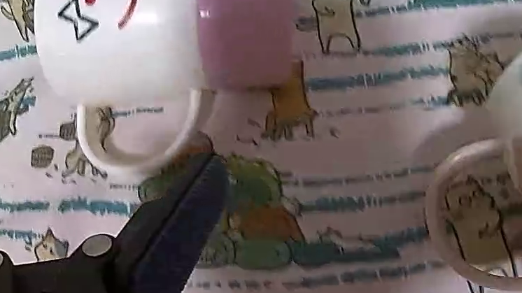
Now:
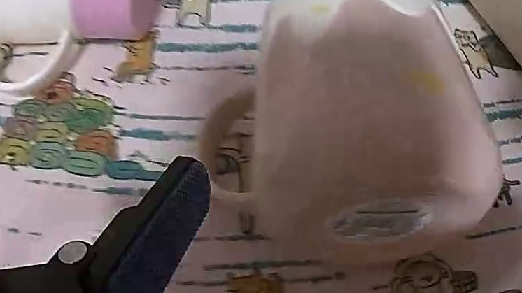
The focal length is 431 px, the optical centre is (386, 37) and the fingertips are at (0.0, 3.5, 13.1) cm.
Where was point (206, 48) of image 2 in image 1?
[369, 81]
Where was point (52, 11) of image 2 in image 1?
[174, 70]
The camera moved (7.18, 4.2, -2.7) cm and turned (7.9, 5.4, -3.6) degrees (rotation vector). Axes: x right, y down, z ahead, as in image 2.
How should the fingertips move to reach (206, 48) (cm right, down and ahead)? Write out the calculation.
Match in image 1: (369, 81)
Lens distortion: too large to triangulate
Depth by eye ≈ 22.7 cm
Right of the camera ≈ -10.1 cm
Down from the camera ≈ 0.6 cm
From the fingertips = (right, down, depth) - fingertips = (-10.1, 0.6, 22.7) - (0.0, 3.5, 13.1) = (-10.1, -2.9, 9.6) cm
If I closed now, would that point be between the fingertips? no
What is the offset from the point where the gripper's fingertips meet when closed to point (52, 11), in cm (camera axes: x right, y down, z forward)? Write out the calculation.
Match in image 1: (174, 70)
Lens distortion: too large to triangulate
Depth by eye ≈ 17.1 cm
Right of the camera ≈ -17.0 cm
Down from the camera ≈ -1.3 cm
From the fingertips = (right, down, depth) - fingertips = (-17.0, -1.3, 17.1) - (0.0, 3.5, 13.1) = (-17.0, -4.8, 4.0) cm
If I closed now, would that point be between the fingertips? no
